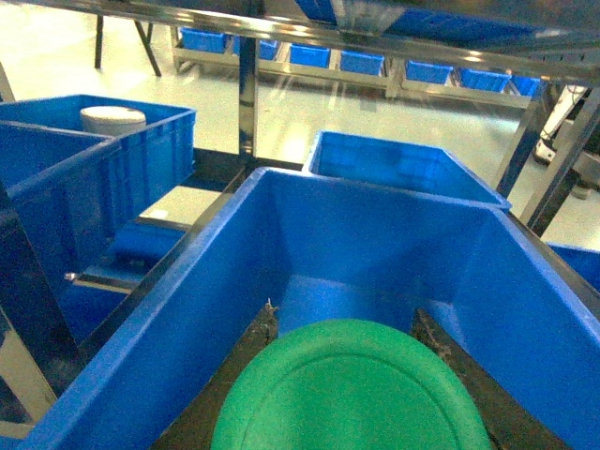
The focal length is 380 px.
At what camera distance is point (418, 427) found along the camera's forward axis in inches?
2.70

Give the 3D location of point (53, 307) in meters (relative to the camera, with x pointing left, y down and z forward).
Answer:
(0.202, 0.061, 0.296)

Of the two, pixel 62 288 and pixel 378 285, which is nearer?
pixel 62 288

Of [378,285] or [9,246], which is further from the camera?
[378,285]

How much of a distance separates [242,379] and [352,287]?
0.55 meters

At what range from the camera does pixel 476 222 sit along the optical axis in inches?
21.15

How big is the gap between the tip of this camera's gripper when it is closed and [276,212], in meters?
0.47

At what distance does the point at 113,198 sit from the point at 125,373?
452 mm

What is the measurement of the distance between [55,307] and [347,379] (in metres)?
0.32

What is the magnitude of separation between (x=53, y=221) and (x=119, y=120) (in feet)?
1.65

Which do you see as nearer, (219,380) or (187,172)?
(219,380)

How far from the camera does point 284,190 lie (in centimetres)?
55.0

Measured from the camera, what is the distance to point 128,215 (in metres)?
0.68

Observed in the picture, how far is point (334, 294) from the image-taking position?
579 millimetres

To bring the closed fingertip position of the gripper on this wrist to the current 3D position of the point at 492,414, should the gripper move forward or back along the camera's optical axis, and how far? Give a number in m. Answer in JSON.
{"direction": "back", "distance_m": 0.040}

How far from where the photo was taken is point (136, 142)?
2.217ft

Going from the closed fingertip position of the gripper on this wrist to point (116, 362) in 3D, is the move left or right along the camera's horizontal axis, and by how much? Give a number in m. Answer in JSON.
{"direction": "left", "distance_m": 0.116}

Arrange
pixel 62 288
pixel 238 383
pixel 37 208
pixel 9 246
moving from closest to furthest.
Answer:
pixel 238 383
pixel 9 246
pixel 37 208
pixel 62 288

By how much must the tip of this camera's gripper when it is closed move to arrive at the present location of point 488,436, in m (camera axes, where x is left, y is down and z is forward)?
(-0.020, 0.010, -0.042)

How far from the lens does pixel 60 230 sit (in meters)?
0.47

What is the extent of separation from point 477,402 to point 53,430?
19.3cm

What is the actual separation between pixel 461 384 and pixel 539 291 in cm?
37.4

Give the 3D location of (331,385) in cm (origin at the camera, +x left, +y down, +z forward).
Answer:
(-0.4, 2.6, 6.3)

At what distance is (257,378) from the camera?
6.5cm

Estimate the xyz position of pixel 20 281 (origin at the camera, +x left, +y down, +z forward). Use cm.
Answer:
(19.9, 3.4, 25.8)

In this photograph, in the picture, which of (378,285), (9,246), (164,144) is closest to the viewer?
(9,246)

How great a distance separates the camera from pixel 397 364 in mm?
68
